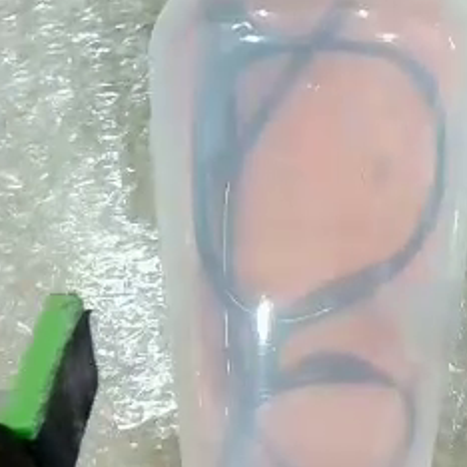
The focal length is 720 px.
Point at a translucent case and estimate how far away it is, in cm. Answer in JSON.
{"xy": [322, 78], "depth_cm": 14.8}
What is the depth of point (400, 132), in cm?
15.2
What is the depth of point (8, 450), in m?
0.089
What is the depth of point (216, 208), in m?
0.160
